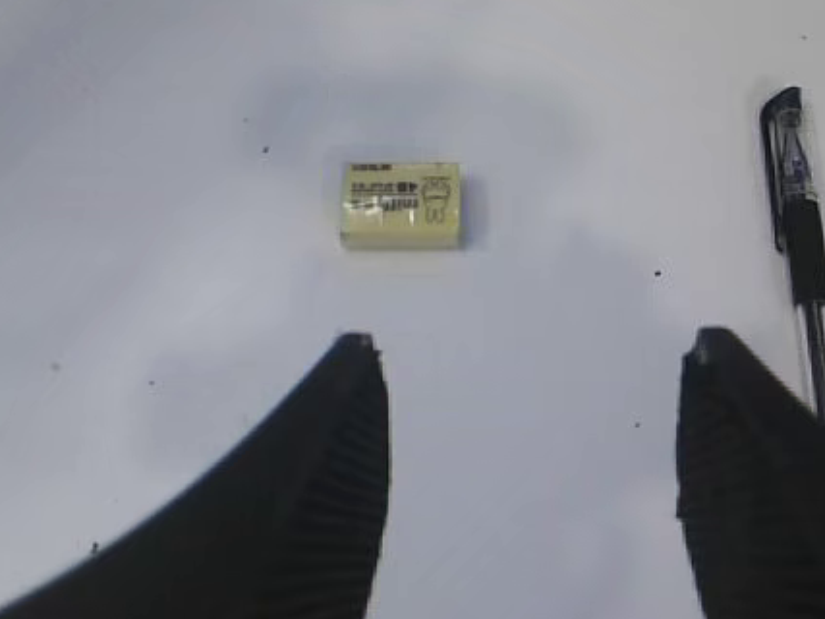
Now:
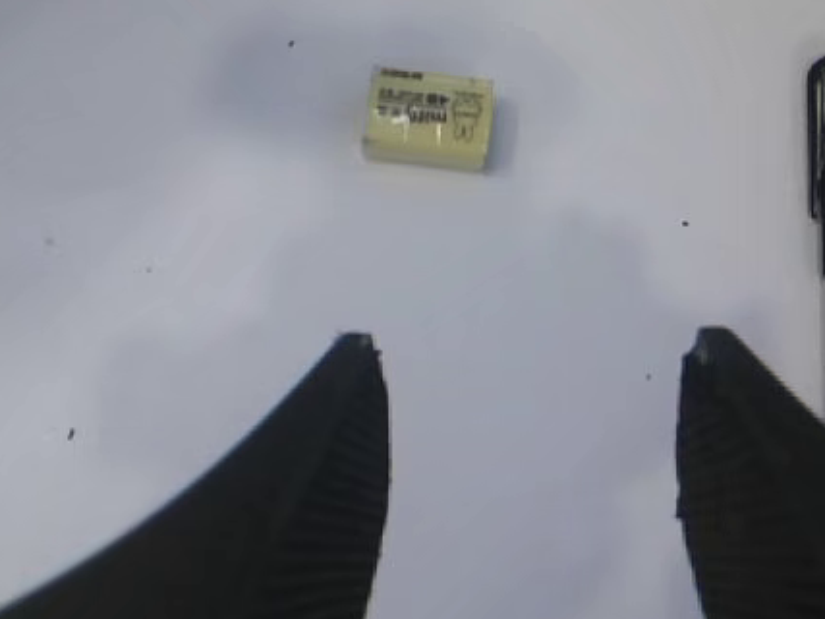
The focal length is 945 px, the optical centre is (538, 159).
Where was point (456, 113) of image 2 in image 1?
[426, 197]
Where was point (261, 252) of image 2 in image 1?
[257, 350]
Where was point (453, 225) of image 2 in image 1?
[435, 302]
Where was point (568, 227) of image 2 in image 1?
[545, 290]
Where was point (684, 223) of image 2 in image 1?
[657, 273]
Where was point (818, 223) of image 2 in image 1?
[784, 256]
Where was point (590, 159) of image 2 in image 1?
[559, 222]
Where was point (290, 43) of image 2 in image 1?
[267, 149]
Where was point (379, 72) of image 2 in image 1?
[349, 168]
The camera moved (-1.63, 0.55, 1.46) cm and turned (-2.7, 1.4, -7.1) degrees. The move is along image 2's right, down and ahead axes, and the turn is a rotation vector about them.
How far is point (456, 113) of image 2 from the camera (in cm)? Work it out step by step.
Match in image 1: (426, 197)
Lens distortion: small
Corrected for the turn = (426, 197) rotated by (2.7, -1.4, 7.1) degrees = (402, 137)
Shift in x = 402 - 456 = -54 px
Pixels from centre = 402 - 538 = -136 px
Depth = (focal length · move right - pixels from centre · move ahead) / shift = (945 · (-1.63) - (-136) · 1.46) / (-54) = (-1540.35 - (-198.56)) / (-54) = -1341.79 / (-54) = 24.8 cm
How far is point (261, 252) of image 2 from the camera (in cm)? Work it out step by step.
Match in image 1: (257, 350)
Lens distortion: small
Corrected for the turn = (257, 350) rotated by (2.7, -1.4, 7.1) degrees = (215, 268)
Shift in x = 215 - 261 = -46 px
Pixels from centre = 215 - 538 = -323 px
Depth = (focal length · move right - pixels from centre · move ahead) / shift = (945 · (-1.63) - (-323) · 1.46) / (-46) = (-1540.35 - (-471.58)) / (-46) = -1068.77 / (-46) = 23.2 cm
